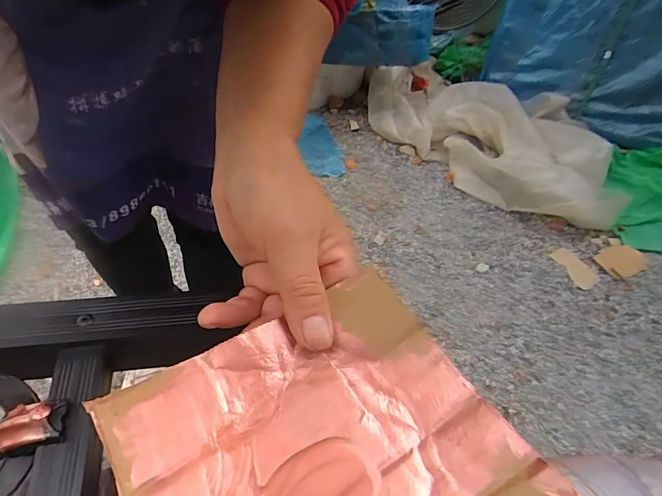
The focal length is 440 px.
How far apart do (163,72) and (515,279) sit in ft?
3.367

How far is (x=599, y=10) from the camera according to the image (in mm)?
1278

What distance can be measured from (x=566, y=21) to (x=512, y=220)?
1.912 ft

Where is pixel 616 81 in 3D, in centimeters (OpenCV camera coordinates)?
(81.1, -47.8, 134.2)

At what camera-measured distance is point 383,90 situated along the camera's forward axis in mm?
1439

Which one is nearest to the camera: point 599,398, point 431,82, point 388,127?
point 599,398

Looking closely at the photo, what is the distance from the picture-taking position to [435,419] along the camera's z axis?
0.662 ft

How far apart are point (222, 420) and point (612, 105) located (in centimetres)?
155.3

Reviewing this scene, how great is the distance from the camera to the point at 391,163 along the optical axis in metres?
1.370

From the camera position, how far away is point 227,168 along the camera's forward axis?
0.798 ft

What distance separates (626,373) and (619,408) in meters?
0.132

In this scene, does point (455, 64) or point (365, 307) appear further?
point (455, 64)

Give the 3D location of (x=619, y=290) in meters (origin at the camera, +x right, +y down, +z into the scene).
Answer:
(0.773, 0.116, 1.265)

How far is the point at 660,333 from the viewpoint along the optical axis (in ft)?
3.885

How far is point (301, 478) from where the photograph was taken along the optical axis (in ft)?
0.615

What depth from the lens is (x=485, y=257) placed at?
1200 mm

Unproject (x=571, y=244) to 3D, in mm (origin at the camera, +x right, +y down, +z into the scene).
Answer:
(652, -9, 1271)

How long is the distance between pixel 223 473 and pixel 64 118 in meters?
0.340

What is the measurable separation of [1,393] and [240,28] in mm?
262

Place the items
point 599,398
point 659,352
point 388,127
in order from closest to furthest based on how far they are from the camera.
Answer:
point 599,398
point 659,352
point 388,127

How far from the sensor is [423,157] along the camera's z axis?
4.568 feet

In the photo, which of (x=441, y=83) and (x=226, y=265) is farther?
(x=441, y=83)

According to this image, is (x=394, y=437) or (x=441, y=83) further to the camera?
(x=441, y=83)
